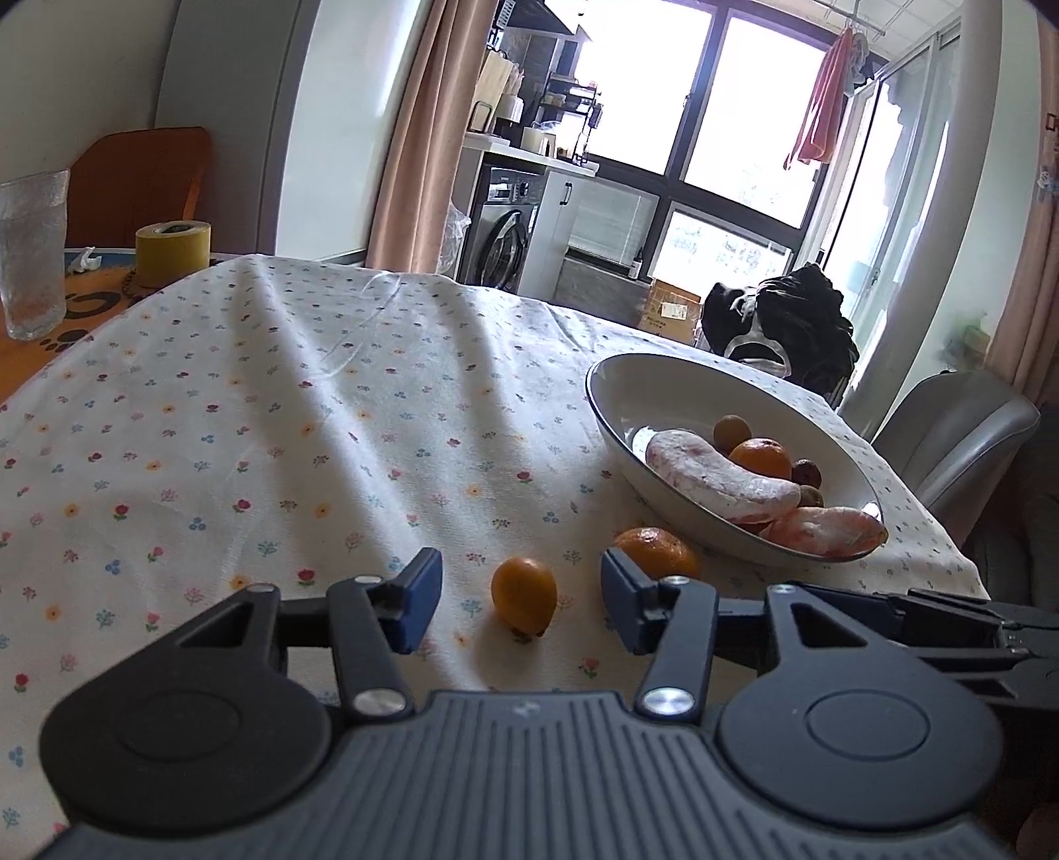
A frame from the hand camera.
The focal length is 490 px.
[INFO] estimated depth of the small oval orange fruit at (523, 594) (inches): 6
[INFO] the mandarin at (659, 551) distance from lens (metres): 0.18
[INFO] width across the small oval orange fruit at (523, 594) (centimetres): 2
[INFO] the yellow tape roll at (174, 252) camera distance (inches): 13
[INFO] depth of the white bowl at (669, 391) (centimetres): 34
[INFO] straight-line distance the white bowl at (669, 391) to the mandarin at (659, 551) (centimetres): 19
